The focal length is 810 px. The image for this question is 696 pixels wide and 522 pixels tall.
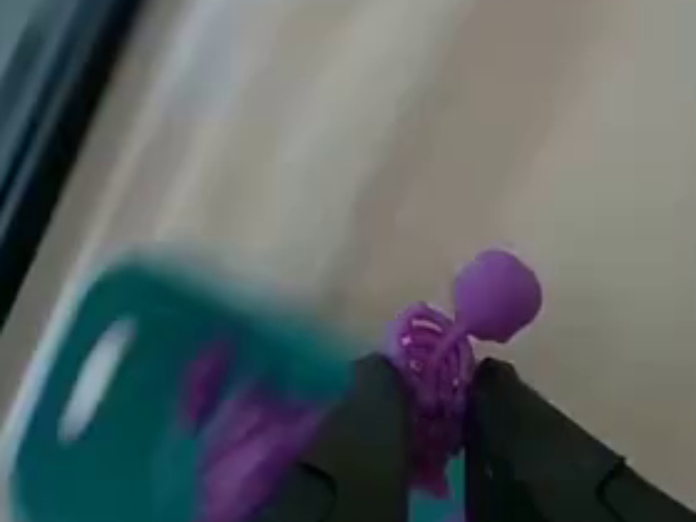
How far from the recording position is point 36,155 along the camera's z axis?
0.335 metres

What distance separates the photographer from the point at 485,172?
0.264 metres

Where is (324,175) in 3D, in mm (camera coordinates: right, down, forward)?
(-8, -31, 291)

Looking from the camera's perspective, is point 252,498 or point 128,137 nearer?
point 252,498

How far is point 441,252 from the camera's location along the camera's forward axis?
0.876 ft

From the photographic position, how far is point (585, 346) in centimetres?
24.2

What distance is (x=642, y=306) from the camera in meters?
0.236

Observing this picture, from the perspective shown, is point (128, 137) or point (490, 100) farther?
point (128, 137)

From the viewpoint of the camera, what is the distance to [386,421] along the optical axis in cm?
8.5

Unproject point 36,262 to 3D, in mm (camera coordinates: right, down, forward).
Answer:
(-135, 1, 350)

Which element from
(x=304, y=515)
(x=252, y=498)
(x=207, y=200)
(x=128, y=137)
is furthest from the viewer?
(x=128, y=137)

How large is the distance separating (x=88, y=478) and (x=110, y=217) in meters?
0.109

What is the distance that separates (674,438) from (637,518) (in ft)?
0.591

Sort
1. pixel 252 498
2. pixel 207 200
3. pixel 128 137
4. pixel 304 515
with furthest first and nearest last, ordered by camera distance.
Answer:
pixel 128 137 > pixel 207 200 > pixel 252 498 > pixel 304 515

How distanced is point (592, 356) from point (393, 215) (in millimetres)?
81

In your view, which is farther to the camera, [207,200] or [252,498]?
[207,200]

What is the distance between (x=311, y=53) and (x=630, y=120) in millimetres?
119

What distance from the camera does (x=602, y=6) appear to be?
25.3cm

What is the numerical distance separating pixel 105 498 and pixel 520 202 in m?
0.174

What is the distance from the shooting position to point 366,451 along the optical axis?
78 mm

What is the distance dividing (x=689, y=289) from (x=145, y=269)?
162 millimetres

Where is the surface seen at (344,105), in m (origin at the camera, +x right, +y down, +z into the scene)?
(-0.001, -0.056, 0.291)

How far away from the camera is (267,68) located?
0.308 metres
